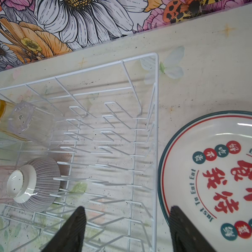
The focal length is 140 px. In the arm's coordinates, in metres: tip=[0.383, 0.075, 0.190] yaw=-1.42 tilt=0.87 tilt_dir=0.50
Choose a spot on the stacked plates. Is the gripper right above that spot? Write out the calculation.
Stacked plates: pixel (235, 174)
Spot straight below the gripper: (158, 198)
Error right in the image: about 0.108 m
Error up in the image: about 0.030 m
Image right, in the arm's axes = (cos(yaw), sin(yaw)) = (cos(-1.42), sin(-1.42)) = (0.150, -0.989)
Image up, in the arm's axes = (-sin(yaw), cos(yaw)) = (0.989, 0.150)
Move = error right * image right + error up * image up = 0.108 * (0.150, -0.989) + 0.030 * (0.989, 0.150) = (0.046, -0.102) m
Goal = tip + move = (0.383, 0.075) + (0.046, -0.102) = (0.429, -0.027) m
Length of the move = sqrt(0.046^2 + (-0.102)^2) = 0.112 m
Lined up (within 0.02 m)? 0.112 >= 0.02, so no
